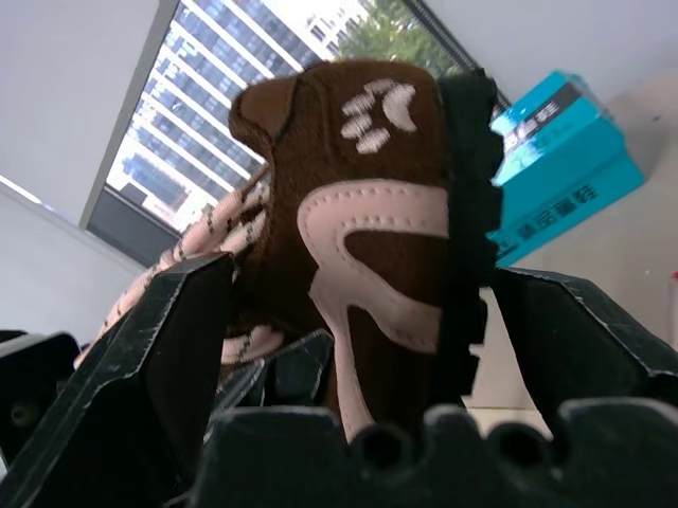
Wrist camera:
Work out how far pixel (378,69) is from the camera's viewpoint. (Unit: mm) Maybe 103 mm.
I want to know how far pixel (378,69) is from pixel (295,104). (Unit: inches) approx 0.9 in
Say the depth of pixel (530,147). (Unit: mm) 474 mm from the camera.
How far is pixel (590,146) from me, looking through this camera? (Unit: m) I'd say 0.427 m.
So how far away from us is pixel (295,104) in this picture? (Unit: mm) Looks like 106 mm.
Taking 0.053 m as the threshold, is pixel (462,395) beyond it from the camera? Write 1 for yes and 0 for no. 1
